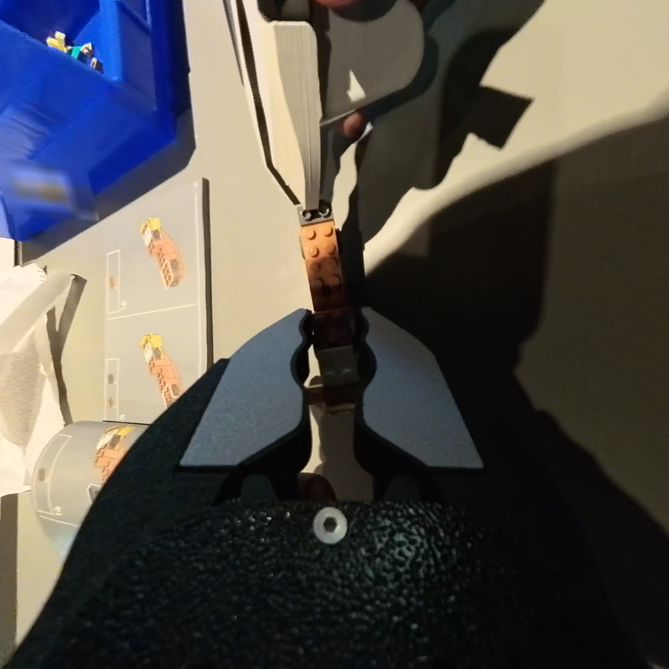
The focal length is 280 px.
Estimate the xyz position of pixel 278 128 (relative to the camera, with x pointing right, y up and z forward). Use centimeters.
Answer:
(-2.0, 7.3, 10.0)

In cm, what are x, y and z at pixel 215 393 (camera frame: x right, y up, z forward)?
(-3.4, -1.7, 8.0)

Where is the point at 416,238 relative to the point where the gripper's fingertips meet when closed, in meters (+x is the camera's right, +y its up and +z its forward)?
(0.043, 0.038, 0.000)

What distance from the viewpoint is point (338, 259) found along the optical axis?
128mm

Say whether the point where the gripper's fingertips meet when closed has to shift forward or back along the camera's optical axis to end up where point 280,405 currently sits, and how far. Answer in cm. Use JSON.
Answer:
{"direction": "back", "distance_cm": 6.6}

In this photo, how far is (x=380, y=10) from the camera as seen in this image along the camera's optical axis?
92 mm

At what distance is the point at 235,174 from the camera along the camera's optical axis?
198mm

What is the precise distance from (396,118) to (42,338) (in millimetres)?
372

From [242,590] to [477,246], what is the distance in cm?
14.4

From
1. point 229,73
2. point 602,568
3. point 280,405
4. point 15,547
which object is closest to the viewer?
point 280,405

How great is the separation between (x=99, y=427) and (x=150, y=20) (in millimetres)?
297

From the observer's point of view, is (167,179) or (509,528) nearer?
(509,528)

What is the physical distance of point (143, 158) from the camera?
0.239 m

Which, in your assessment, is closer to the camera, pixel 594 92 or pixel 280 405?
pixel 280 405

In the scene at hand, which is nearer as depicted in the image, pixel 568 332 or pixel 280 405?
pixel 280 405

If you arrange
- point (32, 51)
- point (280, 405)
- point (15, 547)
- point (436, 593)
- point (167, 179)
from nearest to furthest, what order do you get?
point (436, 593)
point (280, 405)
point (32, 51)
point (167, 179)
point (15, 547)

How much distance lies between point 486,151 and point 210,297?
0.607 ft

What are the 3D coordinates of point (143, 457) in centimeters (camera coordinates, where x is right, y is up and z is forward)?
(-4.3, -2.8, 6.4)

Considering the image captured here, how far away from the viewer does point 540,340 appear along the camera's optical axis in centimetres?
11.9

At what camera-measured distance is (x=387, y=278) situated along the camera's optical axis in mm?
148

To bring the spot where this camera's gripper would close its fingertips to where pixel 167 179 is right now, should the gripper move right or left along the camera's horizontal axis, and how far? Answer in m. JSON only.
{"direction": "left", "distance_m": 0.136}

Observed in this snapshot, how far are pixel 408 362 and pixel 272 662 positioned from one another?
0.073 metres

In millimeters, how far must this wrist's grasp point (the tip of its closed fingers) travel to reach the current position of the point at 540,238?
97

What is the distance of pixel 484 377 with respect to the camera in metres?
0.127

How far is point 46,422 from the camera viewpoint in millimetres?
275

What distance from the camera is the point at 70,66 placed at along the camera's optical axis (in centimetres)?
16.0

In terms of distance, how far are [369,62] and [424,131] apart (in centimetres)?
5.8
